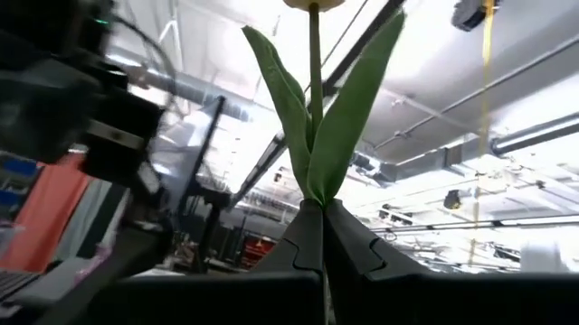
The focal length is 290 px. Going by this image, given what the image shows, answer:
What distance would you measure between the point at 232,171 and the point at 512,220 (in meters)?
4.526

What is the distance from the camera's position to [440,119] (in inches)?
129.91

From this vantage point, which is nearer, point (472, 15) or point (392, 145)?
point (472, 15)

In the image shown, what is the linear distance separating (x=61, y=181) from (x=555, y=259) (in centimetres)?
682.4

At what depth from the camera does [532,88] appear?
259.1cm

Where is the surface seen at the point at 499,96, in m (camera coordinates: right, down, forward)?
(1.987, -0.656, 2.768)

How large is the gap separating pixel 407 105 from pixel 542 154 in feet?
5.557

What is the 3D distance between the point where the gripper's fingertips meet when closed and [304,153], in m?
0.029

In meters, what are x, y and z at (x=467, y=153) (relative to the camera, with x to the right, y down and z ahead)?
(2.002, -0.118, 3.325)

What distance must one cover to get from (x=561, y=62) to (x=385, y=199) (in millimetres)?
3168

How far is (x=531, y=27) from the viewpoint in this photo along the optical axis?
2.145m

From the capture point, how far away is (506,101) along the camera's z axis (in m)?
2.795

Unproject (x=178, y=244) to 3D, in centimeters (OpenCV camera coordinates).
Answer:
(-19.9, 13.9, 50.3)

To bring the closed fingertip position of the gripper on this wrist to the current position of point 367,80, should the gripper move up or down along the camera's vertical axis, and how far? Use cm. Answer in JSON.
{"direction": "up", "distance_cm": 5.2}

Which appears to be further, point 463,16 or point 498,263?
point 498,263

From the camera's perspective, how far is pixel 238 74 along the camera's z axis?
3.488 meters

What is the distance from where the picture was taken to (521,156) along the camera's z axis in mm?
3394

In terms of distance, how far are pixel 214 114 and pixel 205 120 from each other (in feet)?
0.120

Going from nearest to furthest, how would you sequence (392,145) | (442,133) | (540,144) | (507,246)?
(540,144)
(442,133)
(392,145)
(507,246)

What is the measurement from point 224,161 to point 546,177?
4.549 metres

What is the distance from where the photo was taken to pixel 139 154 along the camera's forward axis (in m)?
0.210

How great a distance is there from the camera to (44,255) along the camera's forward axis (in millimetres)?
3394

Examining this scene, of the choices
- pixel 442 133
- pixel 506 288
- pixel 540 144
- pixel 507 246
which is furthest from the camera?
pixel 507 246

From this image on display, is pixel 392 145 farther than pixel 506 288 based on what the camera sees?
Yes

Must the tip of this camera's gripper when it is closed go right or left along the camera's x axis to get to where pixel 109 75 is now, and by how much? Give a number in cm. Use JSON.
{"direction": "left", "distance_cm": 15.0}

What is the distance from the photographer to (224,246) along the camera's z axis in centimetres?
447.9

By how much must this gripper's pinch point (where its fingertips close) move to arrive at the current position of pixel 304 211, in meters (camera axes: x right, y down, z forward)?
(-0.007, -0.003, -0.017)
